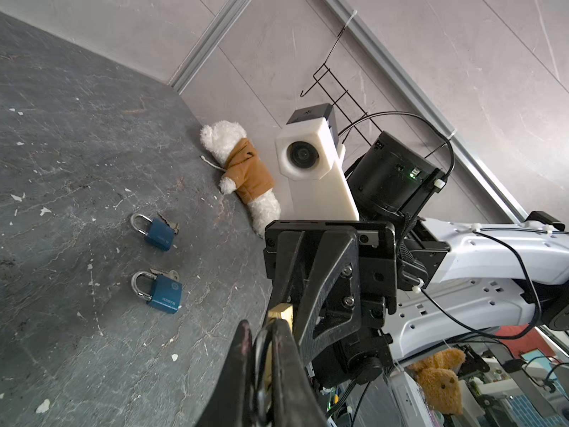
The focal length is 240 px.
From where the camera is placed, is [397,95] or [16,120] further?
[397,95]

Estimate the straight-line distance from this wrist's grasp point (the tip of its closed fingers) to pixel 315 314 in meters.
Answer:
0.046

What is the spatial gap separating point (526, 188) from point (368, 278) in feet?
2.126

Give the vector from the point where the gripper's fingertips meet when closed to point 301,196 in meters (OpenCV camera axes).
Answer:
(0.022, -0.059, 0.090)

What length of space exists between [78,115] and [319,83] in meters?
0.556

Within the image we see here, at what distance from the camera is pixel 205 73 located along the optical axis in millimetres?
728

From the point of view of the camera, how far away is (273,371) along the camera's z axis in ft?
0.239

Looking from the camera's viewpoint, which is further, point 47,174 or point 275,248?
point 47,174

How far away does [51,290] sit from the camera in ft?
0.665

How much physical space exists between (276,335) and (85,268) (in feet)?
0.838

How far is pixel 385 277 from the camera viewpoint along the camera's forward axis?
0.176m

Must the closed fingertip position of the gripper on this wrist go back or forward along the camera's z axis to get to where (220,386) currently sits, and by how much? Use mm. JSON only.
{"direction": "back", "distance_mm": 32}

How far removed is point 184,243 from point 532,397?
0.868 meters

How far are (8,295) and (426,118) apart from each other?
2.464 ft

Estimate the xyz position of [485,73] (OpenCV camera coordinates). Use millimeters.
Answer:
(452, -299, 571)

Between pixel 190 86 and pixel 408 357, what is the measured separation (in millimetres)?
861

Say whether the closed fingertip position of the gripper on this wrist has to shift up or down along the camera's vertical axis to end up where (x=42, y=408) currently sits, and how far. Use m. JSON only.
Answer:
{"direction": "down", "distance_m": 0.086}

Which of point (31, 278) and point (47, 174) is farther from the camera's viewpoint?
point (47, 174)

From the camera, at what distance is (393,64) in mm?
590

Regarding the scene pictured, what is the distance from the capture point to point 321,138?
0.142 metres

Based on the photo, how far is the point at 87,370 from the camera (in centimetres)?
19.5

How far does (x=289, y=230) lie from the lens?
0.610 ft

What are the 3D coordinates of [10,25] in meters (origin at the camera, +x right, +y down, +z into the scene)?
(-0.431, -0.274, 0.323)

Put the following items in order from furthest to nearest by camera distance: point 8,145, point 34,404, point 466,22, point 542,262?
1. point 466,22
2. point 542,262
3. point 8,145
4. point 34,404

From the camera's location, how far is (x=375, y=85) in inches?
24.64

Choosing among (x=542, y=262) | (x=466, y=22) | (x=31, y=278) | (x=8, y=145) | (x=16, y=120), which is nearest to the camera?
(x=31, y=278)

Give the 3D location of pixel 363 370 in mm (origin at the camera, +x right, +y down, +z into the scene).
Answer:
(119, 224, 389)
